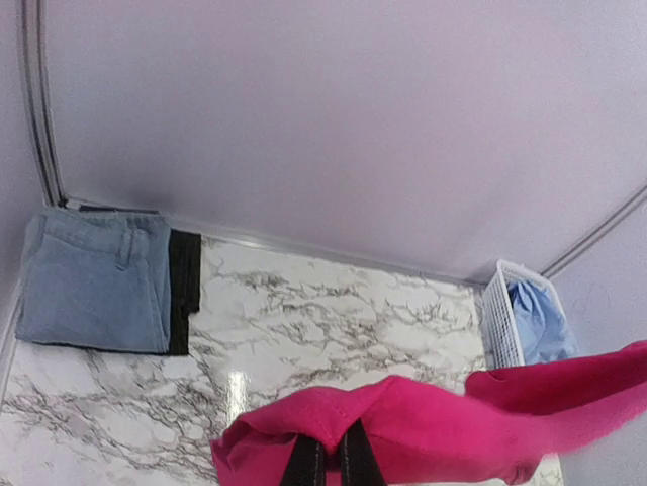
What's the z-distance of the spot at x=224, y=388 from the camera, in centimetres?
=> 46
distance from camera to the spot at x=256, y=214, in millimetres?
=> 604
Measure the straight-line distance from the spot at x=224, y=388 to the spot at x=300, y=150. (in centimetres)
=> 37
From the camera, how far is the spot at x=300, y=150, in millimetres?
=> 502
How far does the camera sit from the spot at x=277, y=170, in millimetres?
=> 531
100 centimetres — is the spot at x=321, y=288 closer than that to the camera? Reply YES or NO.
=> YES
